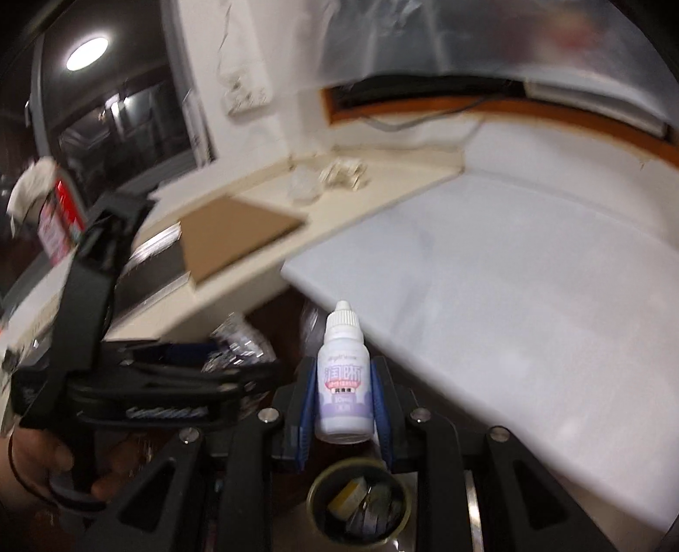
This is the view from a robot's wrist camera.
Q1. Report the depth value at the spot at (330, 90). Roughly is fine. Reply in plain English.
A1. Roughly 23 inches from the viewpoint.

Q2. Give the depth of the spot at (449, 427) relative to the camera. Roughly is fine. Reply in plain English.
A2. 3 inches or so.

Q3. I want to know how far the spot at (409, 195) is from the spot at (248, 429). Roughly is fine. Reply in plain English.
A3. About 14 inches, straight-line.

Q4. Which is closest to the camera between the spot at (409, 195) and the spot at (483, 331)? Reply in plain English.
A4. The spot at (483, 331) sits closer.

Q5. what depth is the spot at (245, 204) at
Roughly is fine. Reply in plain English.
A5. That's 20 inches.

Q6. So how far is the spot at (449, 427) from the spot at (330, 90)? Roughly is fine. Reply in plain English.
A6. Roughly 30 inches.

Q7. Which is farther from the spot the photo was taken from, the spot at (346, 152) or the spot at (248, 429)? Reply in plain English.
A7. The spot at (346, 152) sits farther back.

